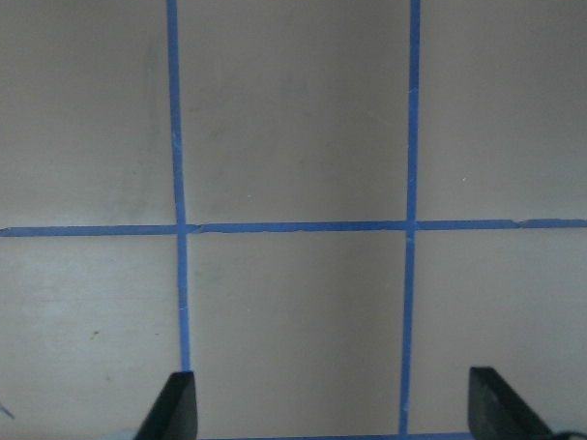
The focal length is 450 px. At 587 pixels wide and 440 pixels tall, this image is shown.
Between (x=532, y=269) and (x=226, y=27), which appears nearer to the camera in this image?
(x=226, y=27)

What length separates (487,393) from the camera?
130mm

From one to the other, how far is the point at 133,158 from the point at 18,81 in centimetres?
13.3

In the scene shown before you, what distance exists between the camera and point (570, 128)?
45.9 centimetres

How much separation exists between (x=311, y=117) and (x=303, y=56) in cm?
6.0

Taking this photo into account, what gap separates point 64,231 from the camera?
1.524ft

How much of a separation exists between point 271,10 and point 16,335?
42.8 centimetres

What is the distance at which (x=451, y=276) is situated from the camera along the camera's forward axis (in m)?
0.48

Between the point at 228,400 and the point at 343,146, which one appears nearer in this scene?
the point at 343,146

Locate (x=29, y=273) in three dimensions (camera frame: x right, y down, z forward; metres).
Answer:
(-0.275, 0.056, 0.470)

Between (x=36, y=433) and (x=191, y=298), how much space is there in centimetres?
23.5

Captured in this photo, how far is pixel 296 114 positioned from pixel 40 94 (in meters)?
0.26

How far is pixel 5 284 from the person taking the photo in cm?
47.2

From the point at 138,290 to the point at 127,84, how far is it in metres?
0.21

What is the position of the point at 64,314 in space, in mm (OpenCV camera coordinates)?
(-243, 100, 477)

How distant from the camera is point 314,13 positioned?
438 millimetres

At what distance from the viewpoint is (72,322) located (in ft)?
1.57

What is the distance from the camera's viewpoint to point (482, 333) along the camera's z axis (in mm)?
489

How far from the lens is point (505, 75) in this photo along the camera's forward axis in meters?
0.45

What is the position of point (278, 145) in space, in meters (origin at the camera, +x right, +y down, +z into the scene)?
(-0.016, -0.076, 0.456)
